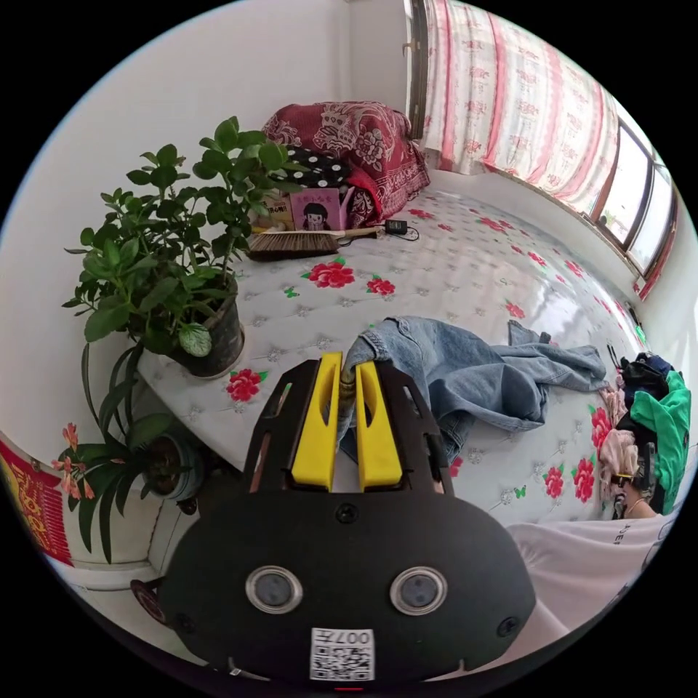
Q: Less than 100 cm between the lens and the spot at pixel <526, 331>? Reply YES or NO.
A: YES.
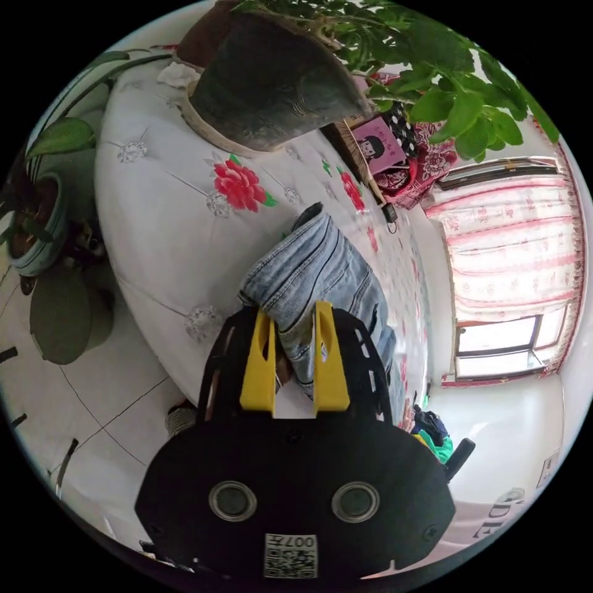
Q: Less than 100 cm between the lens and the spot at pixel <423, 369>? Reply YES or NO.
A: NO.
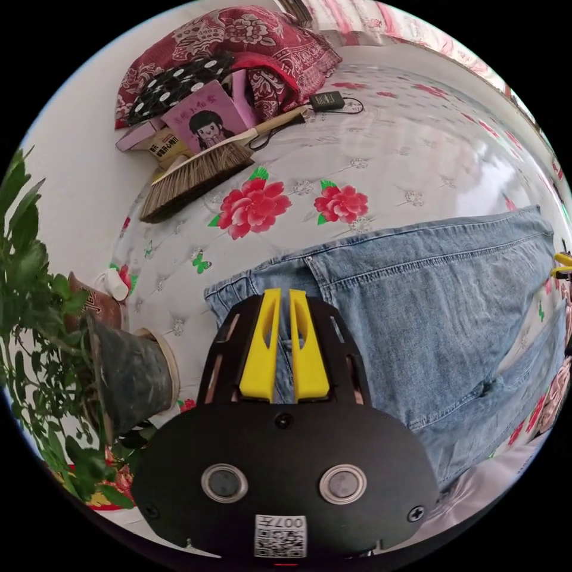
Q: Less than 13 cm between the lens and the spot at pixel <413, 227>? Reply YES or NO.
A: NO.
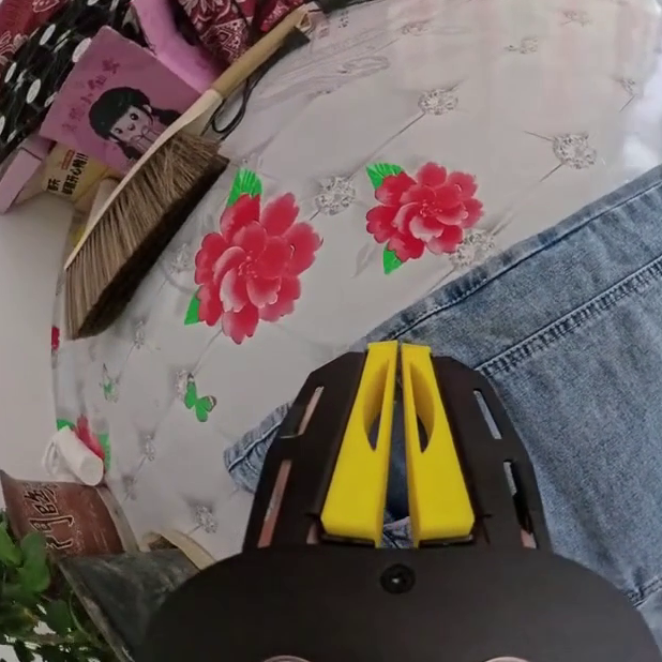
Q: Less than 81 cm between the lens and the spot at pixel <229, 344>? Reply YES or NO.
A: YES.
